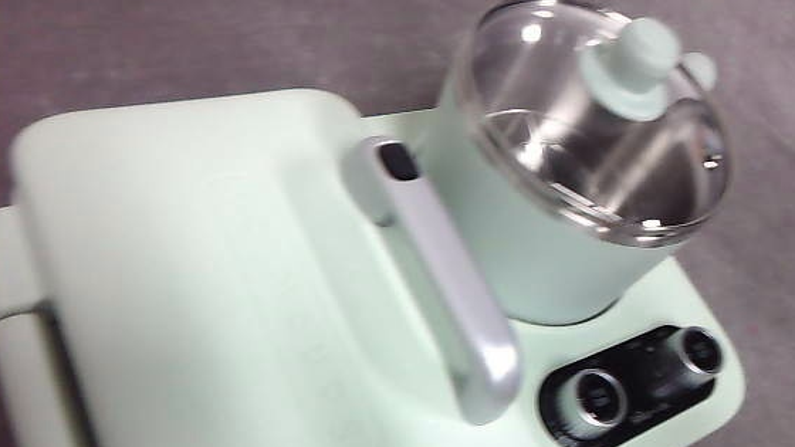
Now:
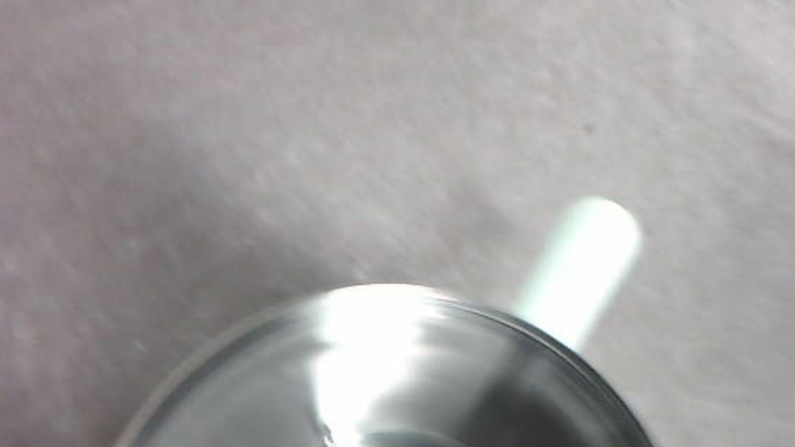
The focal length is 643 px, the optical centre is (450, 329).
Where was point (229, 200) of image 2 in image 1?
[437, 34]
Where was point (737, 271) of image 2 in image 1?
[741, 197]
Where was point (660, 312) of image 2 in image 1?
hidden
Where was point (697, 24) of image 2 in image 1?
[743, 64]
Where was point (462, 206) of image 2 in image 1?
hidden
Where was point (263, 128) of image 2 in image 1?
[464, 7]
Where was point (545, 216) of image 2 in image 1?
hidden
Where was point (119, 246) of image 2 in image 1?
[368, 30]
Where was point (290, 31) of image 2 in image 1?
out of view
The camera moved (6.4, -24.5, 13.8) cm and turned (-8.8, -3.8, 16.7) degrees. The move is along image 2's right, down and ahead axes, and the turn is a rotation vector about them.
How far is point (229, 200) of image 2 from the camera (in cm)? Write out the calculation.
Match in image 1: (437, 34)
Lens distortion: small
With the camera's turn undone = (437, 34) rotated by (8.8, 3.8, -16.7) degrees = (373, -81)
Parallax in y = -81 - 200 = -281 px
Pixels from centre = -81 - 329 = -410 px
Depth = (focal length * move down - pixels from centre * move ahead) / parallax = (643 * (-24.5) - (-410) * 13.8) / (-281) = (-15753.5 - (-5658)) / (-281) = -10095.5 / (-281) = 35.9 cm
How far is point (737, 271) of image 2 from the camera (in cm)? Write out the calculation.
Match in image 1: (741, 197)
Lens distortion: small
With the camera's turn undone = (741, 197) rotated by (8.8, 3.8, -16.7) degrees = (741, -9)
Parallax in y = -9 - 271 = -280 px
Pixels from centre = -9 - 329 = -338 px
Depth = (focal length * move down - pixels from centre * move ahead) / parallax = (643 * (-24.5) - (-338) * 13.8) / (-280) = (-15753.5 - (-4664.4)) / (-280) = -11089.1 / (-280) = 39.6 cm
